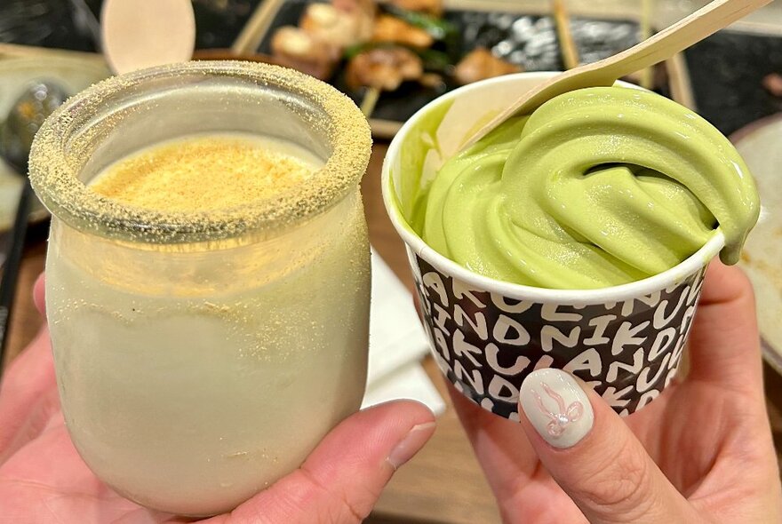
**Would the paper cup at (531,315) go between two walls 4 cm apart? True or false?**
False

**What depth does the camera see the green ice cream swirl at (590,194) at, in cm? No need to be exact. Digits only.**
23

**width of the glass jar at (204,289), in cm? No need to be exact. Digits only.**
7

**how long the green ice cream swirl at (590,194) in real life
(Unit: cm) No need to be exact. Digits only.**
7

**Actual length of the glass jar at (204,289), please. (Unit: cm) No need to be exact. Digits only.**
9

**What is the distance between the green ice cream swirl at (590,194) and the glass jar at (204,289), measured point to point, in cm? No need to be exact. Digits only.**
9

